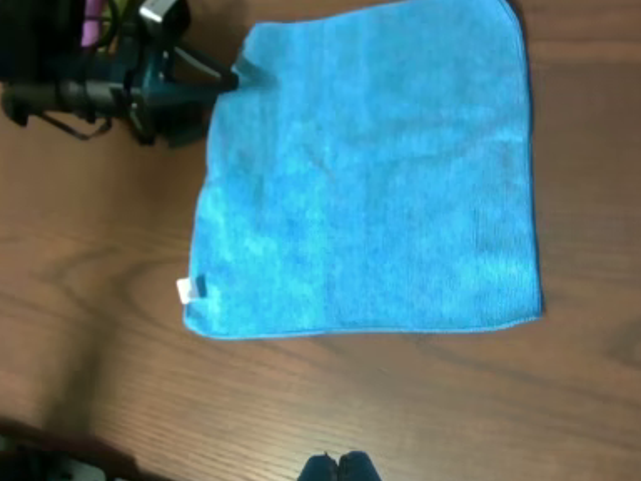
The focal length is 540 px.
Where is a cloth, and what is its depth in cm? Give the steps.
Position in the image: (366, 231)
Endpoints: (209, 171), (530, 161)
Size in the image = sqrt((530 - 209)^2 + (171 - 161)^2) = 321 px
Actual size: about 28.7 cm
Depth = focal length * actual size / size in the image = 540 * 28.7 / 321 = 48.3 cm
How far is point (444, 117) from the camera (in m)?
0.439
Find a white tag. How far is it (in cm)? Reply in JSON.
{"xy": [186, 286], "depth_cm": 49.7}
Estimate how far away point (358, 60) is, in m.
0.482
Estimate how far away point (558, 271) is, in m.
0.389
